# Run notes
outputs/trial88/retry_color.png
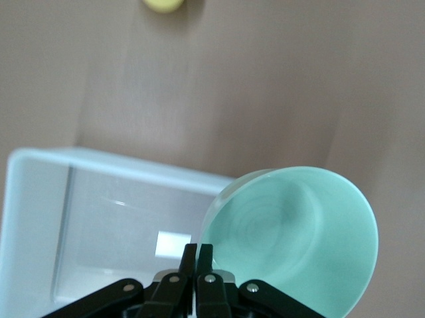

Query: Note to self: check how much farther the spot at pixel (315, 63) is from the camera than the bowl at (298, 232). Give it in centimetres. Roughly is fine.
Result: 13 centimetres
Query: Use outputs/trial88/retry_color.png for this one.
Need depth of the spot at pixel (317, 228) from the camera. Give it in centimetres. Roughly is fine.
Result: 20 centimetres
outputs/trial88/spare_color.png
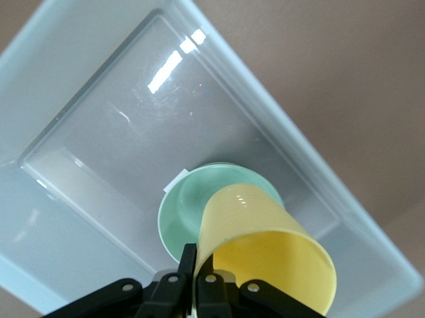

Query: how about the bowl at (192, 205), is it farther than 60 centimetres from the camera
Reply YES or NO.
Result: NO
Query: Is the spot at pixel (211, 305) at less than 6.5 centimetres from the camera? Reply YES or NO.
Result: NO
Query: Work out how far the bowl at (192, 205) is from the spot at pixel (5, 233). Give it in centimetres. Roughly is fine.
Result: 17 centimetres
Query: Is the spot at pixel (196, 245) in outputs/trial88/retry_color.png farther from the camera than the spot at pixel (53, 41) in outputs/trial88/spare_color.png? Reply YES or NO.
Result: NO
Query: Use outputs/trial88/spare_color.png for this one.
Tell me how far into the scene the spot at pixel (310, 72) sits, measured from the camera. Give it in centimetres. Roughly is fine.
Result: 24 centimetres
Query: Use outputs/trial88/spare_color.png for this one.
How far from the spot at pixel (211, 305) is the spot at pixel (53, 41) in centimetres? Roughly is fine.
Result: 21 centimetres
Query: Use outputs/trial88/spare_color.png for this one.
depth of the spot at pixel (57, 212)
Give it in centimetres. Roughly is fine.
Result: 27 centimetres
